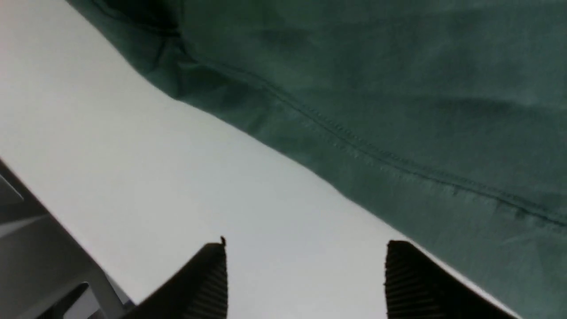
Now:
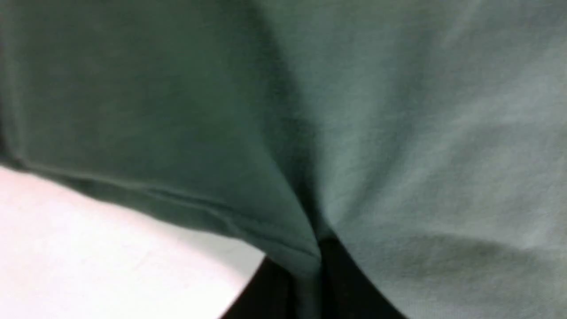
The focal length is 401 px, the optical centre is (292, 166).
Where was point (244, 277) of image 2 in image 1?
[287, 168]
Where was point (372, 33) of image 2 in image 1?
out of view
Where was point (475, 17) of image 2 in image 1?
out of view
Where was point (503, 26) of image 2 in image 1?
out of view
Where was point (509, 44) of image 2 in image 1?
out of view
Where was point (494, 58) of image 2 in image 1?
out of view
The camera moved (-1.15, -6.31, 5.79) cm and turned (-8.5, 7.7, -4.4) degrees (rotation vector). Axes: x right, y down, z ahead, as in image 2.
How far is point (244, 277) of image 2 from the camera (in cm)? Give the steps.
Same point in image 1: (287, 168)
Lens distortion: small
With the camera's turn undone = (287, 168) rotated by (8.5, -7.7, 4.4) degrees = (234, 105)
Parallax in y = 105 - 277 = -172 px
Pixels from centre = 105 - 166 = -61 px
Depth = (focal length × move down - pixels from centre × move ahead) / parallax = (401 × (-6.31) - (-61) × 5.79) / (-172) = (-2530.31 - (-353.19)) / (-172) = -2177.12 / (-172) = 12.7 cm
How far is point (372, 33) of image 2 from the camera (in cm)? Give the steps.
Same point in image 1: out of view, so can't triangulate
Depth ≈ 9.5 cm
